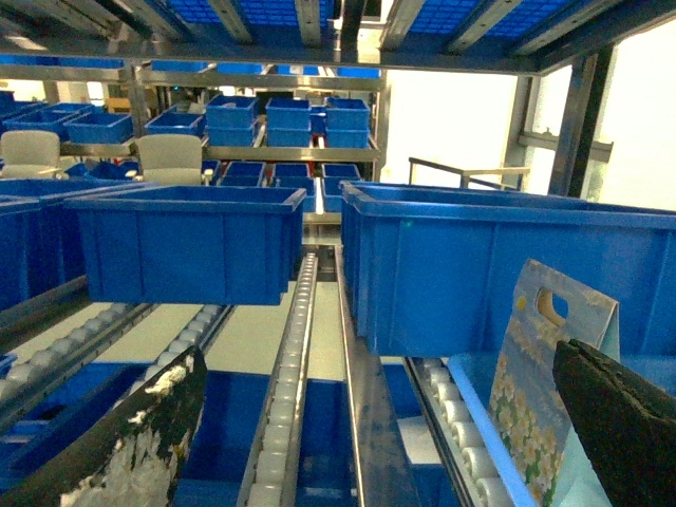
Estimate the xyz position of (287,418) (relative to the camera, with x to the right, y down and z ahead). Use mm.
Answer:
(-57, 148, 400)

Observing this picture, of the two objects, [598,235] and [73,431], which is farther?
[73,431]

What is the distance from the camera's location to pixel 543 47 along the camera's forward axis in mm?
896

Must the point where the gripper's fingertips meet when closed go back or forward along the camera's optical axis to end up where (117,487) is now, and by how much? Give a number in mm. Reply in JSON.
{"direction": "back", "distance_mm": 33}

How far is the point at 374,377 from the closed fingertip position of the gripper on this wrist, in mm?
333

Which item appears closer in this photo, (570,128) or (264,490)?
(264,490)

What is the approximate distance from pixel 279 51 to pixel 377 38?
20.9 centimetres

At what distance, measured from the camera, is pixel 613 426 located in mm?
83

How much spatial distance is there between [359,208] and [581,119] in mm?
662

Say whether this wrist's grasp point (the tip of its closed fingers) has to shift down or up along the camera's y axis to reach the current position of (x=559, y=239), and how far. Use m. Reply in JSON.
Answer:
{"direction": "up", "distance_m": 0.046}

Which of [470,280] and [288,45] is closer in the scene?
[470,280]

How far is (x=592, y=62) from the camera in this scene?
0.822 m

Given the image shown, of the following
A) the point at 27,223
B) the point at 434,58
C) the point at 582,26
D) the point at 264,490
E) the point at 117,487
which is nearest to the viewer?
the point at 117,487

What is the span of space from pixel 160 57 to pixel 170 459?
1.002m

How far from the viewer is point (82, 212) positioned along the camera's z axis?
0.646m

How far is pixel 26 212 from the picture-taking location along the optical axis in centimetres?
61.1

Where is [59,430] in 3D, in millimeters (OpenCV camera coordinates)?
(-435, 256, 637)

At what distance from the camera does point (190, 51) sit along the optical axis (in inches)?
34.99

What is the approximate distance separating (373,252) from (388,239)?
21mm

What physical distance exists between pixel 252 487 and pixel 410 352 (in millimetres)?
219

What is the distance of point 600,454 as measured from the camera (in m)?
0.088

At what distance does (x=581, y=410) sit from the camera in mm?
93

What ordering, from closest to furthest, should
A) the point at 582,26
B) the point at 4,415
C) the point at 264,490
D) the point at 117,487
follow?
the point at 117,487
the point at 264,490
the point at 4,415
the point at 582,26

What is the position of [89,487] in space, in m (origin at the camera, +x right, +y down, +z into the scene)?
(-0.038, 0.033, 0.062)

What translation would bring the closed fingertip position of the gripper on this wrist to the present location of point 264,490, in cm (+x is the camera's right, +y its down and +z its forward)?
(-7.0, 14.6, 21.0)

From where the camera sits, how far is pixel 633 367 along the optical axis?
0.466 m

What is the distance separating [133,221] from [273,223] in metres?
0.211
